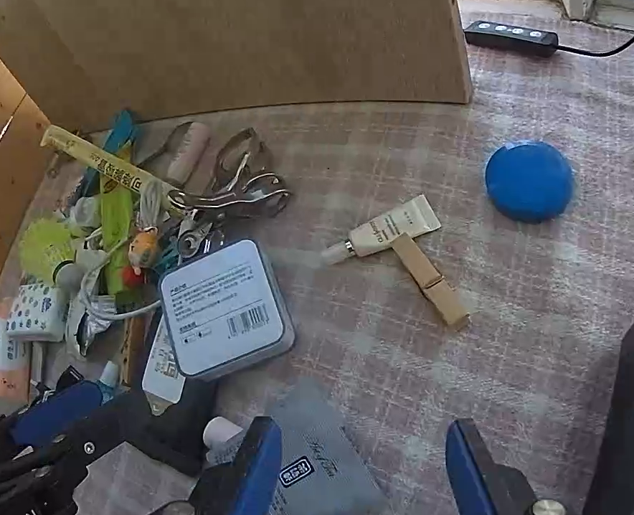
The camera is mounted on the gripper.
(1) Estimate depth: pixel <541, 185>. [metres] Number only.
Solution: 0.21
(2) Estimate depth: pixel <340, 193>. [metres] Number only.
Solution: 0.28
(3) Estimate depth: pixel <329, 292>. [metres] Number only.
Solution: 0.26
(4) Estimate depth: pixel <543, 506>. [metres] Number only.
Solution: 0.07
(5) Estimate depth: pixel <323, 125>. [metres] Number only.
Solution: 0.32
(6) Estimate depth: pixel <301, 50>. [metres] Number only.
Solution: 0.29
